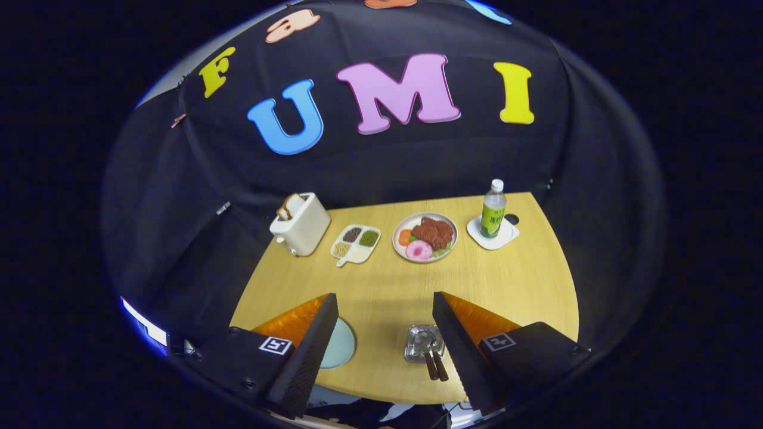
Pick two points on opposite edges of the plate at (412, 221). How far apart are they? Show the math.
True span ≈ 20.1 cm
Edge pixels: (392, 237), (457, 237)
Span in the image = 457 - 392 = 65 px
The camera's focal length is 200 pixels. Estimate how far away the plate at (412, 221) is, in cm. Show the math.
Depth = focal length * true span / span in the image = 200 * 20.1 / 65 = 61.8 cm
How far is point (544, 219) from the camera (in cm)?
50.4
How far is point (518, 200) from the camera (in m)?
0.611
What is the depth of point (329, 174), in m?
0.777
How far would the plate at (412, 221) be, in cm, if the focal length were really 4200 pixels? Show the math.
Depth = focal length * true span / span in the image = 4200 * 20.1 / 65 = 1298.8 cm
